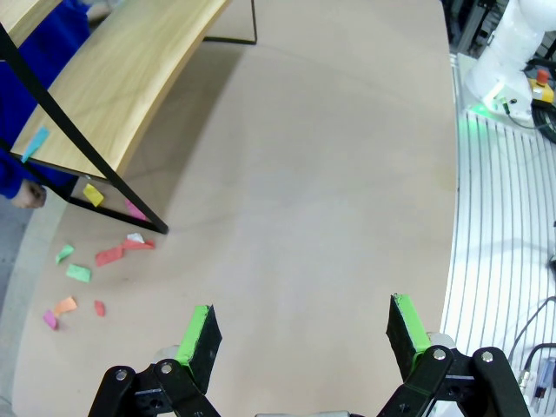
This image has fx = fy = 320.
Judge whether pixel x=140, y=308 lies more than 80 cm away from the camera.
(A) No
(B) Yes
A

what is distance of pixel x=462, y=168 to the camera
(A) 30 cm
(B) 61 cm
B

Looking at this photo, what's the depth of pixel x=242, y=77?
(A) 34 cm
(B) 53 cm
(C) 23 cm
B

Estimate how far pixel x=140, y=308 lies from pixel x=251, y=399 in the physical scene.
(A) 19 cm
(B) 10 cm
A

